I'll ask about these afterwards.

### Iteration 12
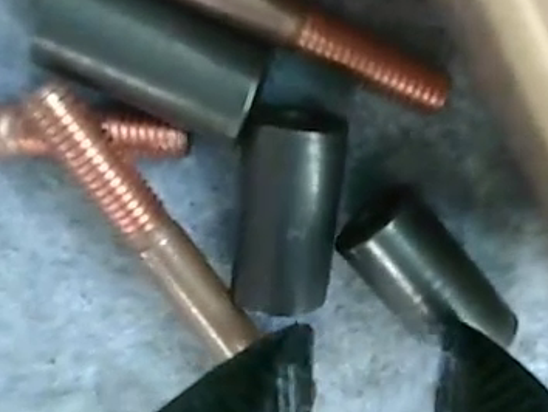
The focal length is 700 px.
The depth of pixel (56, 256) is 138 millimeters.
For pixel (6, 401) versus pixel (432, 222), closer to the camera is pixel (432, 222).

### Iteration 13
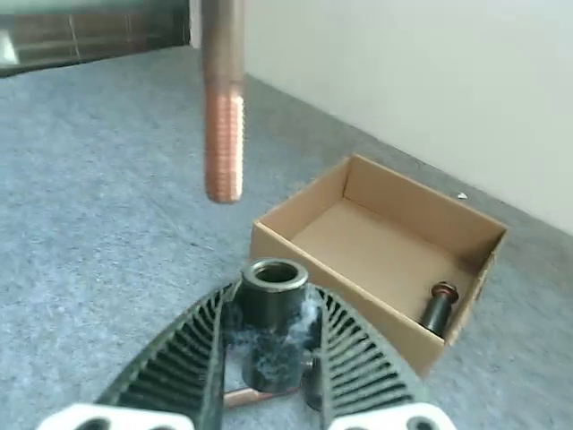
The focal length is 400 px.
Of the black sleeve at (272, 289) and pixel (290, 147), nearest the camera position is the black sleeve at (272, 289).

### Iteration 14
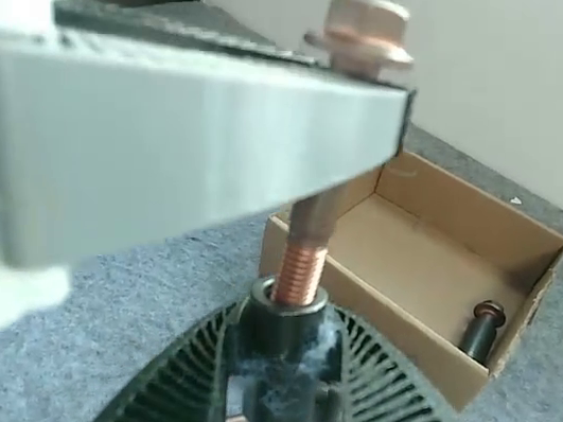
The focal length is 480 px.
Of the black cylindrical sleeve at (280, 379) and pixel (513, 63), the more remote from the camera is pixel (513, 63).
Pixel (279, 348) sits 105 millimeters from the camera.
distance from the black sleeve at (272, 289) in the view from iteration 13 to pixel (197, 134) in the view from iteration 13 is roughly 413 millimeters

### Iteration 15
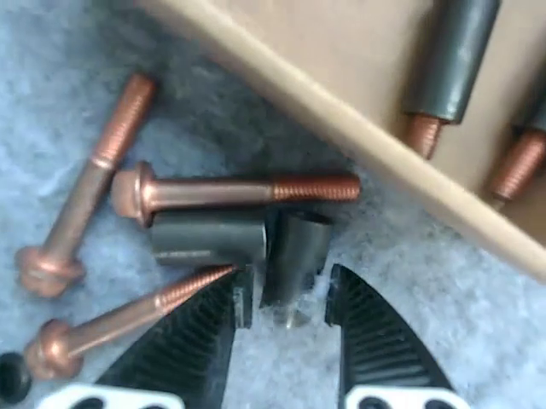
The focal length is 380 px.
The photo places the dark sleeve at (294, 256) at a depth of 117 millimeters.
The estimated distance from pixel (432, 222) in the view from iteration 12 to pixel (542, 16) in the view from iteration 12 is 40 millimeters.
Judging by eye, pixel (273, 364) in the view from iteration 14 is 107 millimeters from the camera.
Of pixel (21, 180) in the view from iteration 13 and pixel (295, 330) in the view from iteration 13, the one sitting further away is pixel (21, 180) in the view from iteration 13.
